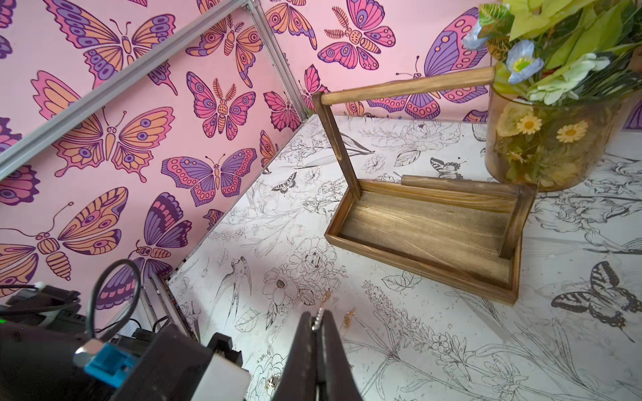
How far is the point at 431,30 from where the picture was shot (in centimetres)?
47.9

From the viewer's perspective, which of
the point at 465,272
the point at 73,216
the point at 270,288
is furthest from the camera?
the point at 73,216

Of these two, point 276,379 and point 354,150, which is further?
point 354,150

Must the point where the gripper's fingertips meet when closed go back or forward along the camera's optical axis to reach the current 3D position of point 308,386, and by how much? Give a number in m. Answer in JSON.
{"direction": "back", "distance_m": 0.033}

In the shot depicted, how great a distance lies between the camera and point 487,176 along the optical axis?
0.437 metres

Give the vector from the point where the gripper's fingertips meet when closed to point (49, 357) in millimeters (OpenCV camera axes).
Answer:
(-148, 33, 30)

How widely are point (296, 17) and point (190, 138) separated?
17.56 inches

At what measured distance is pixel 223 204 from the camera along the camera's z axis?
0.778 meters

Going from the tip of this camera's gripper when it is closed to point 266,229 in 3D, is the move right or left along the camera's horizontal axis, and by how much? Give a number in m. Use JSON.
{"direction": "left", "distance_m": 0.128}

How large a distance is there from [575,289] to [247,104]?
2.746 feet

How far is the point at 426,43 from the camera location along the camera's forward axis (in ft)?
1.647

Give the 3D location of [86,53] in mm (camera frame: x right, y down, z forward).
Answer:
(-487, -283, 477)

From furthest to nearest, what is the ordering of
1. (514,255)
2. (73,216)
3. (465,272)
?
(73,216) → (465,272) → (514,255)

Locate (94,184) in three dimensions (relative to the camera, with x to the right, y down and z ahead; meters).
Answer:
(-0.521, -0.025, 0.532)

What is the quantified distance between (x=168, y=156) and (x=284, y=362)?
565 mm

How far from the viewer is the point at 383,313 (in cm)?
36.9

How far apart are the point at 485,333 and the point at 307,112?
0.822m

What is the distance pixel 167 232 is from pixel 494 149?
32.35 inches

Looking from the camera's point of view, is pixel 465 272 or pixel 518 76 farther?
pixel 465 272

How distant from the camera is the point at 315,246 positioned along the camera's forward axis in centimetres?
50.1

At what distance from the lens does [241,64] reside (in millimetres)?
713

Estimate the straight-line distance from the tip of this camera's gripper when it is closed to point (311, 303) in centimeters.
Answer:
35.9

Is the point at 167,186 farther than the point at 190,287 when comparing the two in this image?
Yes

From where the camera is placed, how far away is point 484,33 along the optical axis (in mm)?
293

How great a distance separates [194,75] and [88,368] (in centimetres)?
69.9

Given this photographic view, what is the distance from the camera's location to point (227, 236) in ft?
2.105

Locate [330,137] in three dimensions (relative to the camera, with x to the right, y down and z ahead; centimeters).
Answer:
(2.8, -10.0, 41.1)
